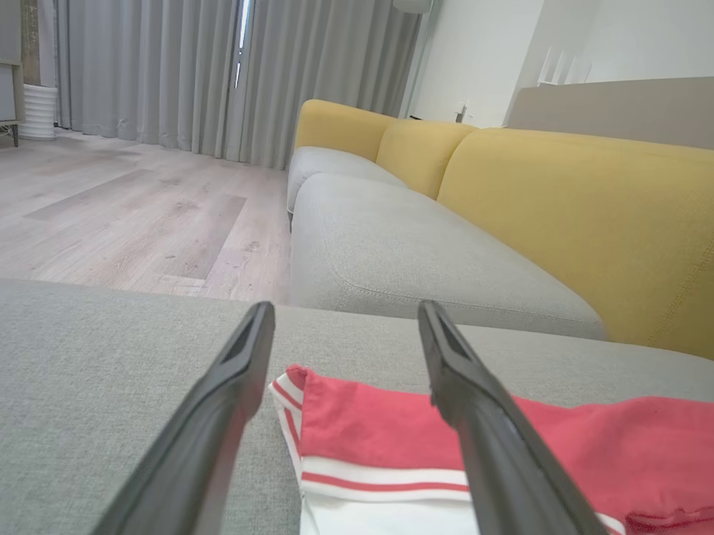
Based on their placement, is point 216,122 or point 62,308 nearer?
point 62,308

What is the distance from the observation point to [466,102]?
2.198 m

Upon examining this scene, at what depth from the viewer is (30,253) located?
104.7 centimetres

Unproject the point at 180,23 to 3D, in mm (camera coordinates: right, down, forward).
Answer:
(-1453, -2015, 2949)

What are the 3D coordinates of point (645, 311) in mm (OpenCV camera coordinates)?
(539, 83, 678)

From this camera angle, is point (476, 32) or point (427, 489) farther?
point (476, 32)

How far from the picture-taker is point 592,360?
1.362 feet

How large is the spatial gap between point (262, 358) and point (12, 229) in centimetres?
156.3

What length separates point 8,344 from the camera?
0.230 meters

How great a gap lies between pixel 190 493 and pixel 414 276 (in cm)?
57.5

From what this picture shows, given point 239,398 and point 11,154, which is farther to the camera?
point 11,154

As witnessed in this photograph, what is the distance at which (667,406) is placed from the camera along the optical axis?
28.8 centimetres

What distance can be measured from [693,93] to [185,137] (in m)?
3.426

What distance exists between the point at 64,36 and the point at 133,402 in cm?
393.9

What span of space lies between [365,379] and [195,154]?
3442 mm

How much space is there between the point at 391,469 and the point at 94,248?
52.71 inches

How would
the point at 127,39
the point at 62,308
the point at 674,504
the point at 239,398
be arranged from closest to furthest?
the point at 239,398 → the point at 674,504 → the point at 62,308 → the point at 127,39

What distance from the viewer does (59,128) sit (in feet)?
9.897

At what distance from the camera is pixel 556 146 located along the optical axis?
3.378ft

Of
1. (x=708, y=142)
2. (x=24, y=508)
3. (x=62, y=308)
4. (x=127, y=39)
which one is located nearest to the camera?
(x=24, y=508)

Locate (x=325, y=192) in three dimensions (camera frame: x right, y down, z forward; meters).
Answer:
(-0.101, -0.238, 1.156)

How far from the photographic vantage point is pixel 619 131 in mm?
1170

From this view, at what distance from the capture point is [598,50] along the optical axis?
64.36 inches
